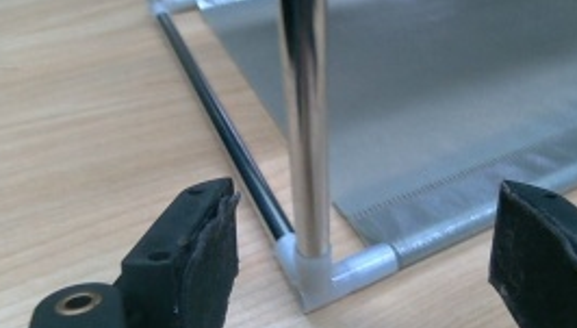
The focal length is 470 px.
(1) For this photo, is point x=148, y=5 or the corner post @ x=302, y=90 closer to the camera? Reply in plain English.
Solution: Between point x=148, y=5 and the corner post @ x=302, y=90, the lens is nearest to the corner post @ x=302, y=90.
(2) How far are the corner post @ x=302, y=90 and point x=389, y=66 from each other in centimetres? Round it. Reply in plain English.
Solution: The distance separating the corner post @ x=302, y=90 and point x=389, y=66 is roughly 18 centimetres.
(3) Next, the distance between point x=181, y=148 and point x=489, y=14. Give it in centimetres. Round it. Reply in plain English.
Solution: A string stretched from point x=181, y=148 to point x=489, y=14 would measure 22 centimetres.
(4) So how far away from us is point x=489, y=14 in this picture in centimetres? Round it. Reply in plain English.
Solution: The camera is separated from point x=489, y=14 by 31 centimetres.
